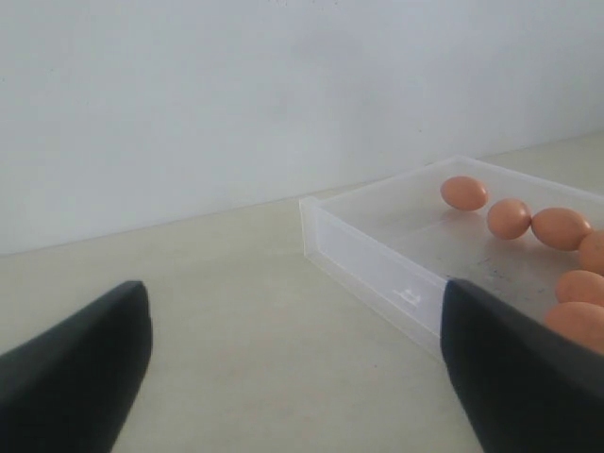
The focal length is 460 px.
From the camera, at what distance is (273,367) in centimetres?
39.3

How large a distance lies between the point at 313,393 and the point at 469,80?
0.522m

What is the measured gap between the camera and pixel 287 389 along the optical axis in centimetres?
37.0

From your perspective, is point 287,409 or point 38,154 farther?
point 38,154

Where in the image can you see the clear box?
(374, 265)

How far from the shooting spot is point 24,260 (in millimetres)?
617

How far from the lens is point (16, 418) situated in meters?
0.068

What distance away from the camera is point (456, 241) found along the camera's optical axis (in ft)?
1.732

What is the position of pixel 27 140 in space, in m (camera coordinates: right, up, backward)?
(-0.327, 0.079, -0.563)

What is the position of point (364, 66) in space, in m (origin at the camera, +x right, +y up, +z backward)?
(0.088, 0.189, -0.634)

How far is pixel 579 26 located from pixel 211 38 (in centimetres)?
54.4

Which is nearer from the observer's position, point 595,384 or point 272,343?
point 595,384

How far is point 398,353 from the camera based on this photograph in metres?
0.391

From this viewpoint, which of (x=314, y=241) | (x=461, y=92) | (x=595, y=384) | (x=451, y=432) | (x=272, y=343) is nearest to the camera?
(x=595, y=384)

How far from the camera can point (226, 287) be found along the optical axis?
0.507 meters

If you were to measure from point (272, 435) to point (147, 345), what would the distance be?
250 mm

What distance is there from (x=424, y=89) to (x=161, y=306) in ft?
1.521

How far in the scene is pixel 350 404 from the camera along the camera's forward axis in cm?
34.9

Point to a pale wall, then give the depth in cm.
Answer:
(283,94), 62.1 cm

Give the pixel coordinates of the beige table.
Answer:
(235, 283)
